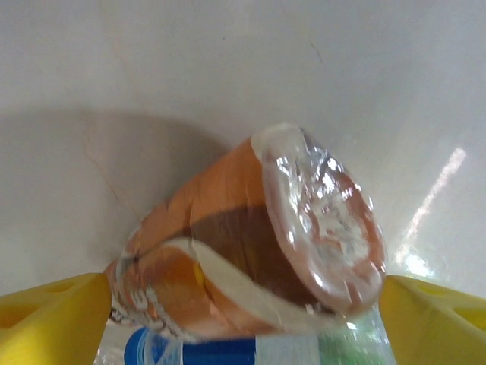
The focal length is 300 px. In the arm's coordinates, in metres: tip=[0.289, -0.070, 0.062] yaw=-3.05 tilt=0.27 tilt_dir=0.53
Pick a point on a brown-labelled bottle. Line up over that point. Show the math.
Brown-labelled bottle: at (250, 242)
Spot straight below the gripper: (245, 289)
Offset right in the picture ≈ 0.002 m
Offset up in the picture ≈ 0.027 m
Picture right, in the arm's axes = (cos(yaw), sin(yaw)) = (cos(-3.05), sin(-3.05)) = (-0.996, -0.091)
Picture up, in the arm's axes = (-sin(yaw), cos(yaw)) = (0.091, -0.996)
Move = offset right × picture right + offset up × picture up = 0.002 × (-0.996, -0.091) + 0.027 × (0.091, -0.996) = (0.000, -0.027) m
Goal = tip + move = (0.289, -0.070) + (0.000, -0.027) = (0.289, -0.097) m
Length of the move = √(0.000² + (-0.027)²) = 0.027 m
Lined up before moving (within 0.02 m)? 0.027 ≥ 0.02, so no
